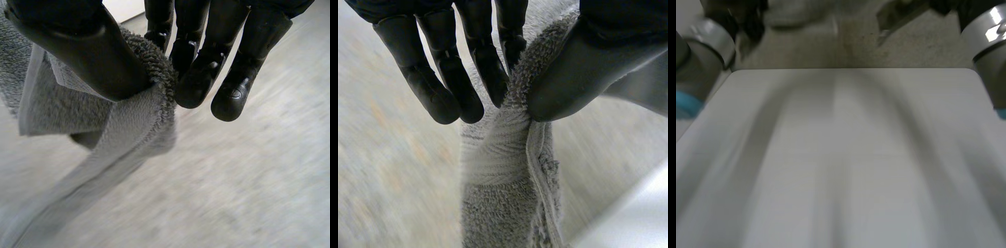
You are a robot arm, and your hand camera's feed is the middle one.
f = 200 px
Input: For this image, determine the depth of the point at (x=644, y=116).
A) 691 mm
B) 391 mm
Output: A
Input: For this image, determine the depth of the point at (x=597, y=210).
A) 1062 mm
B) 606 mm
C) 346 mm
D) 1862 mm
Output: B
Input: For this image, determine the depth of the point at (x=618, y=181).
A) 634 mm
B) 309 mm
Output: A
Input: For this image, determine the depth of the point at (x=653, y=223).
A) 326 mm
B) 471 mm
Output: B
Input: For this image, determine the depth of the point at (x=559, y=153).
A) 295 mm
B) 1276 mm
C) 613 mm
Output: C
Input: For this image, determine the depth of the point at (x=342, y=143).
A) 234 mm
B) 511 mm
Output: B
